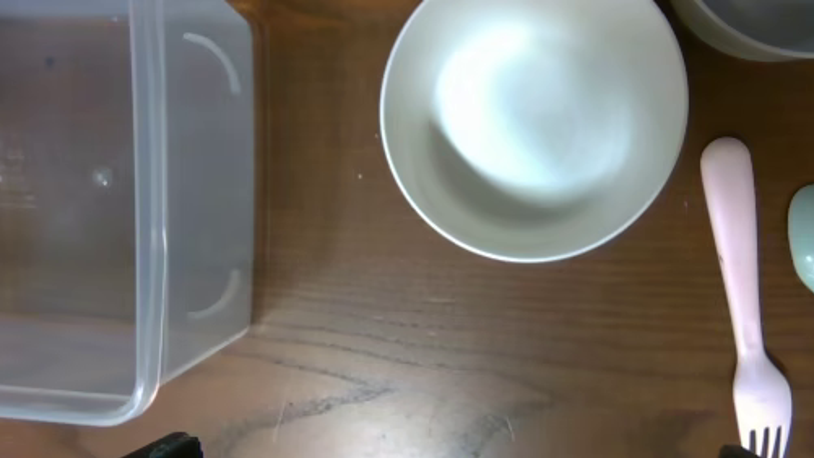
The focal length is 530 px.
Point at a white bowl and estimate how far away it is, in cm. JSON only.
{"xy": [532, 108], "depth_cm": 24.7}
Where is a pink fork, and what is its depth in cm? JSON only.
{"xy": [759, 382], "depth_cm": 24.8}
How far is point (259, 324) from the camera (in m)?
0.280
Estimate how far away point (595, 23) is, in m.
0.224
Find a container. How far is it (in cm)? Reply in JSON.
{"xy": [95, 88], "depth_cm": 27.1}
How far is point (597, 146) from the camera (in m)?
0.245
